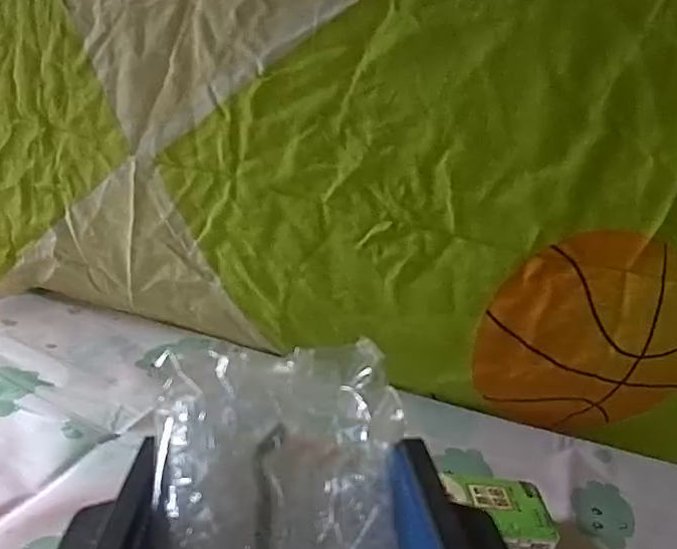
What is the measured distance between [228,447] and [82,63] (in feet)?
1.256

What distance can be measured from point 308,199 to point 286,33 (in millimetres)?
105

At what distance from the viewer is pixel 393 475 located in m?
0.113

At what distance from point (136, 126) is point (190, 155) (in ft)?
0.156

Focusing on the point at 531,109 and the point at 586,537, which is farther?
the point at 531,109

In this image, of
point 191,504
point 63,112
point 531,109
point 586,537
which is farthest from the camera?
point 63,112

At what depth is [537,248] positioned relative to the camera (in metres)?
0.350

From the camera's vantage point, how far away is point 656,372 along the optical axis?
355 millimetres

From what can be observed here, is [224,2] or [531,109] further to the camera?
[224,2]

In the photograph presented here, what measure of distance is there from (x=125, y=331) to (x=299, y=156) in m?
0.203

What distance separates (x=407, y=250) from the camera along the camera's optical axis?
1.228 feet

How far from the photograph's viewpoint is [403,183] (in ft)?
1.192

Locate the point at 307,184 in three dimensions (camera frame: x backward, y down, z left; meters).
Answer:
(-0.380, -0.056, 0.019)

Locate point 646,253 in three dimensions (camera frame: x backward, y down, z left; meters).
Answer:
(-0.332, -0.014, -0.183)

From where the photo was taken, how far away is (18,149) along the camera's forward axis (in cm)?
43.5

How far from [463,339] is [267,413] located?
282mm

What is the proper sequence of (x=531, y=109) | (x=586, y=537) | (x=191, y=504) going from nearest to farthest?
1. (x=191, y=504)
2. (x=586, y=537)
3. (x=531, y=109)

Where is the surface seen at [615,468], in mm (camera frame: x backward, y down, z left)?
(-368, 127, -188)

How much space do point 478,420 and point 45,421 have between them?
0.907 feet

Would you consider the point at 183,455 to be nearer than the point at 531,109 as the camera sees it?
Yes

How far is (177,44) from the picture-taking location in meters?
0.380

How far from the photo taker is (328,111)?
36.4cm

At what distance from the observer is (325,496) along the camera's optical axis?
0.358 ft
